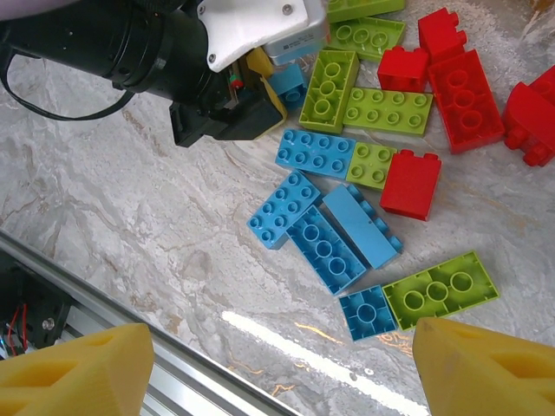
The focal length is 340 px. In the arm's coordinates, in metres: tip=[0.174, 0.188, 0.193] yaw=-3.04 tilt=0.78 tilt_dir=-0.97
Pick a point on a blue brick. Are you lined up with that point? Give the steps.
Blue brick: pixel (338, 266)
Going straight down, the gripper lands at: (381, 303)
Error right in the image ~ -0.029 m
Error up in the image ~ 0.027 m
Image right, in the arm's axes = (cos(yaw), sin(yaw)) = (cos(-3.04), sin(-3.04)) = (-0.995, -0.101)
Image up, in the arm's axes = (-sin(yaw), cos(yaw)) = (0.101, -0.995)
Move = error right * image right + error up * image up = -0.029 * (-0.995, -0.101) + 0.027 * (0.101, -0.995) = (0.032, -0.024) m
New position = tip + move = (0.174, 0.188) + (0.032, -0.024) = (0.206, 0.164) m
Distance to move = sqrt(0.032**2 + (-0.024)**2) = 0.040 m
Lined up (within 0.02 m)? 0.040 >= 0.02, so no
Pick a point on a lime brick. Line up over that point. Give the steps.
Lime brick: pixel (394, 112)
Going straight down, the gripper lands at: (381, 303)
Error right in the image ~ 0.021 m
Error up in the image ~ 0.141 m
Image right, in the arm's axes = (cos(yaw), sin(yaw)) = (cos(-3.04), sin(-3.04)) = (-0.995, -0.101)
Image up, in the arm's axes = (-sin(yaw), cos(yaw)) = (0.101, -0.995)
Move = error right * image right + error up * image up = 0.021 * (-0.995, -0.101) + 0.141 * (0.101, -0.995) = (-0.007, -0.142) m
New position = tip + move = (0.174, 0.188) + (-0.007, -0.142) = (0.167, 0.046) m
Distance to move = sqrt((-0.007)**2 + (-0.142)**2) = 0.142 m
Already lined up (within 0.02 m)? 0.142 >= 0.02, so no
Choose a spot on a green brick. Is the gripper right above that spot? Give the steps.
Green brick: pixel (446, 289)
Going straight down, the gripper lands at: (381, 303)
Error right in the image ~ 0.042 m
Error up in the image ~ 0.009 m
Image right, in the arm's axes = (cos(yaw), sin(yaw)) = (cos(-3.04), sin(-3.04)) = (-0.995, -0.101)
Image up, in the arm's axes = (-sin(yaw), cos(yaw)) = (0.101, -0.995)
Move = error right * image right + error up * image up = 0.042 * (-0.995, -0.101) + 0.009 * (0.101, -0.995) = (-0.041, -0.013) m
New position = tip + move = (0.174, 0.188) + (-0.041, -0.013) = (0.133, 0.175) m
Distance to move = sqrt((-0.041)**2 + (-0.013)**2) = 0.043 m
Lined up (within 0.02 m)? 0.043 >= 0.02, so no
